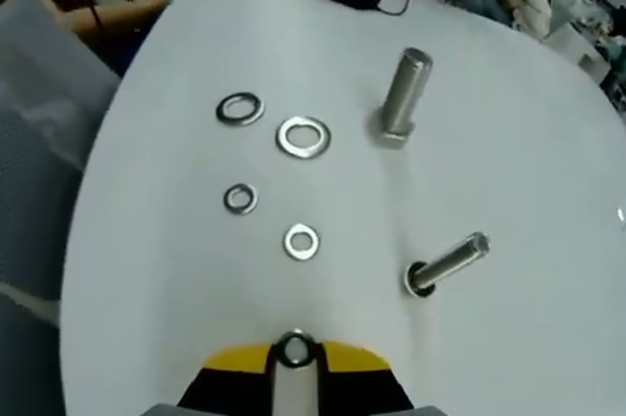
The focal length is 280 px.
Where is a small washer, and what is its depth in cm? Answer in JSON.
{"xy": [298, 123], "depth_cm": 18.4}
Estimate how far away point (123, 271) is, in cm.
13.9
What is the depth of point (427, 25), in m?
0.284
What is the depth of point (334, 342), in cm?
10.2
